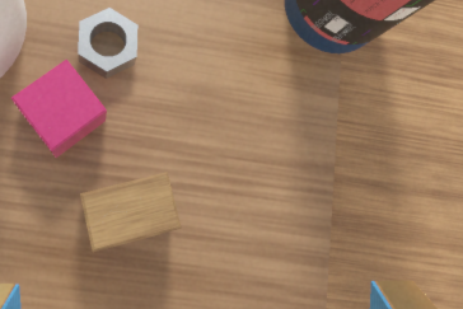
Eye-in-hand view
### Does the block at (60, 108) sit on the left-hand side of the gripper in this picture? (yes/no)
yes

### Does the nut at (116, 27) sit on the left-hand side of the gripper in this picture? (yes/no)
yes

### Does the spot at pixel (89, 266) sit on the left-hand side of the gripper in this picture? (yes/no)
yes

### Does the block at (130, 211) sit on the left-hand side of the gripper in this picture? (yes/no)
yes

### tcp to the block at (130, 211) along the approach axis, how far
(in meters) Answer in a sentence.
Moving straight along its axis, the tool tip reaches the level of the block at (130, 211) after 0.080 m.

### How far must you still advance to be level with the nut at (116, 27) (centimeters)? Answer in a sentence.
Along the tool axis, the nut at (116, 27) sits beyond the tool tip by 13.3 cm.

